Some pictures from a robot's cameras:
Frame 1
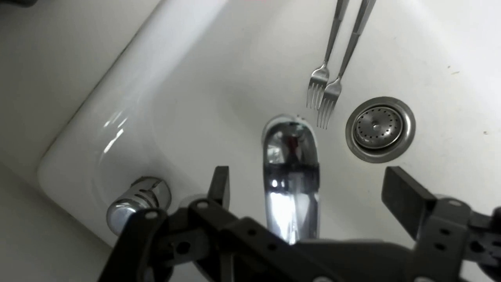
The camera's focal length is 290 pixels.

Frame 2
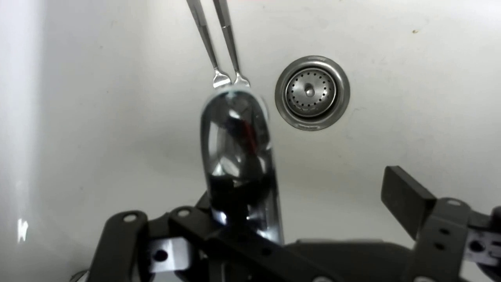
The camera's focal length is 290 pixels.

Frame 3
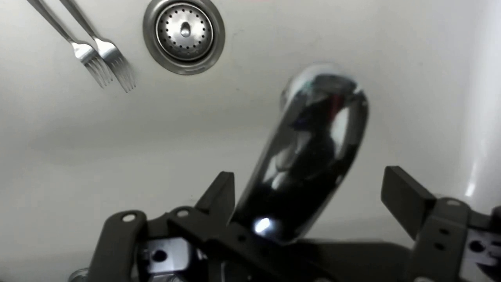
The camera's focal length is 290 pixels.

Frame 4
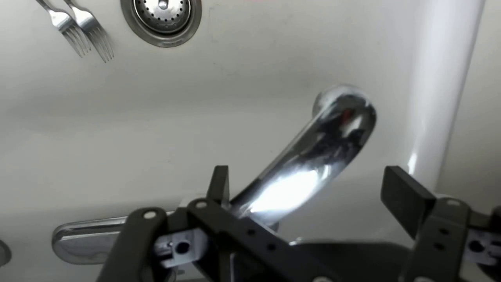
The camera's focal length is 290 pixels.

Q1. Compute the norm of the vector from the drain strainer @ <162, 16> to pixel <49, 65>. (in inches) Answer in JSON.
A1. {"estimate_in": 7.3}

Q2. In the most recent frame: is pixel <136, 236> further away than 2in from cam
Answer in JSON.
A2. {"estimate": true}

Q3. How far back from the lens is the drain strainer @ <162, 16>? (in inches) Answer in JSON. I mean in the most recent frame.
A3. {"estimate_in": 16.8}

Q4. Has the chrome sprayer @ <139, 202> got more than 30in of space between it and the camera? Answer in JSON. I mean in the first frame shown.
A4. {"estimate": false}

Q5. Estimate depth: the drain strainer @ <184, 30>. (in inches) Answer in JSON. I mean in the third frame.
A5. {"estimate_in": 16.1}

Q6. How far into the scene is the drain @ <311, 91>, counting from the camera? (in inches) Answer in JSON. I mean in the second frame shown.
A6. {"estimate_in": 17.6}

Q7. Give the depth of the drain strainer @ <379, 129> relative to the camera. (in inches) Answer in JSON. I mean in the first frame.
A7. {"estimate_in": 19.1}

